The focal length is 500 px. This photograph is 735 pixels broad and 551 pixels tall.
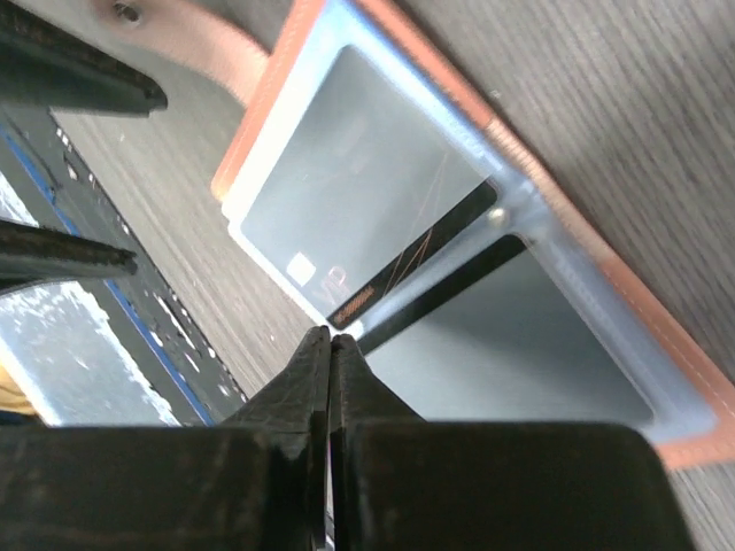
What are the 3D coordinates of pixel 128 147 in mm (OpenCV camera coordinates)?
(-111, -59, 223)

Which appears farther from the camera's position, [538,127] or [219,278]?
[219,278]

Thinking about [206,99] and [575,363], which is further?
[206,99]

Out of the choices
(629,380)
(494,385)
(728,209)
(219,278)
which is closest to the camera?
(728,209)

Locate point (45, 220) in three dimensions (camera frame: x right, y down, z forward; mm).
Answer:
(-212, -36, 314)

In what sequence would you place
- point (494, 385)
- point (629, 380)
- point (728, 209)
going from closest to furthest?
point (728, 209), point (629, 380), point (494, 385)

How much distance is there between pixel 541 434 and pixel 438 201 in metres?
0.10

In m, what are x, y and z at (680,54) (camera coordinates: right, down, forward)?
(0.059, -0.042, 0.096)

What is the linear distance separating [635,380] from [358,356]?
0.07 m

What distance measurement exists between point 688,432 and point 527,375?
0.04 meters

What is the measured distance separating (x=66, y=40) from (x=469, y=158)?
4.29 inches

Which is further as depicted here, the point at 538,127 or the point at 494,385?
the point at 494,385

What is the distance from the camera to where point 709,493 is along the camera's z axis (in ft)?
0.45

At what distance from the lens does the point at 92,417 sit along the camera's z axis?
487 millimetres

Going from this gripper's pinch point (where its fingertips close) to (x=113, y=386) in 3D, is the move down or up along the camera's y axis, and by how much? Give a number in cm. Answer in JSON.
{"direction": "down", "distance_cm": 7.1}

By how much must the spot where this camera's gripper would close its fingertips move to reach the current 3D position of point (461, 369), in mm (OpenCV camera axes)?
(39, 8, 3)

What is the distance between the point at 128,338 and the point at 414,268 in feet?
0.82

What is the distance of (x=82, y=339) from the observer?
385 mm

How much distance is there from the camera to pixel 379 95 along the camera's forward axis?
0.12 metres

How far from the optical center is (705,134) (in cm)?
10.0

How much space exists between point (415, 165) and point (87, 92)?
0.10 meters

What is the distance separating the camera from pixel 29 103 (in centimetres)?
14.6

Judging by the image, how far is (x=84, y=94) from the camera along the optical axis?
13.9 centimetres

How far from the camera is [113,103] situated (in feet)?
0.47

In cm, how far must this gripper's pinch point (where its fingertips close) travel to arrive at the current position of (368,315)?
2.3

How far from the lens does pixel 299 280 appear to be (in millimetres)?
179

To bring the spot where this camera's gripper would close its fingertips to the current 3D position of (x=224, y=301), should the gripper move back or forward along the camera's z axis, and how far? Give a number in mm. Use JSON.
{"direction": "forward", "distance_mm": 88}
